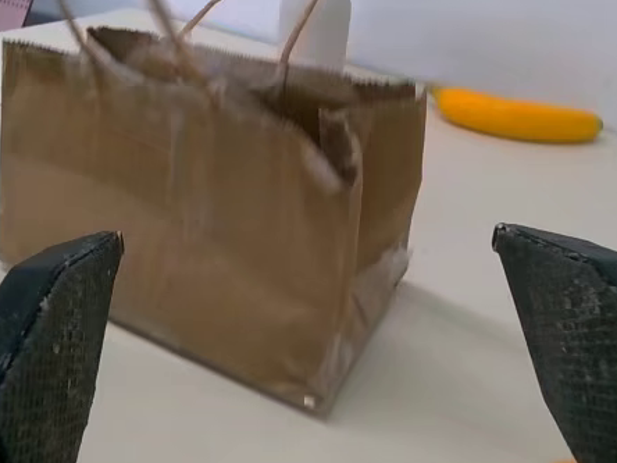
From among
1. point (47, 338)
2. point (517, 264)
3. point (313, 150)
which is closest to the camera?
point (47, 338)

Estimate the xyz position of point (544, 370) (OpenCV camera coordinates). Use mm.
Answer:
(37, 22, 92)

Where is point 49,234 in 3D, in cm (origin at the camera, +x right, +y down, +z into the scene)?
(-13.4, 0.2, 27.1)

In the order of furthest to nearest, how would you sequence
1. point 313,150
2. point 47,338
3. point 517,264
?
1. point 313,150
2. point 517,264
3. point 47,338

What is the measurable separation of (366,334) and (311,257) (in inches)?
3.17

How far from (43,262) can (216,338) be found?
189mm

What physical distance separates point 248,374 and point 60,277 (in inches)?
7.72

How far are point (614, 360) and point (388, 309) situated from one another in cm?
25.0

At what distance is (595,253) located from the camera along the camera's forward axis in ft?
0.269

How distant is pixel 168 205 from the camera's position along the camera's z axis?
9.47 inches

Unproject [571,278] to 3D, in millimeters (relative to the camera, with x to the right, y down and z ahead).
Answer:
(38, 7, 83)

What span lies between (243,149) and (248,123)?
0.44 inches

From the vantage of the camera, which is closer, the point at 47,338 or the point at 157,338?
the point at 47,338

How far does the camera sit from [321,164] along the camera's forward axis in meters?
0.207

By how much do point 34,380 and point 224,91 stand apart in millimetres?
168

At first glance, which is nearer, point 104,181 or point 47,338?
point 47,338

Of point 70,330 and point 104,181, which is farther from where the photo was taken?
point 104,181

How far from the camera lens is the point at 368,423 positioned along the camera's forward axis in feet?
0.834

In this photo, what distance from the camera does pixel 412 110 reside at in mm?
251

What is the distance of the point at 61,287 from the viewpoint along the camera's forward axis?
71 millimetres

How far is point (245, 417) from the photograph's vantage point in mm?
248

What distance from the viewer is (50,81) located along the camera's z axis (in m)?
0.245

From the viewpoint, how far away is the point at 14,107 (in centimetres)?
26.1
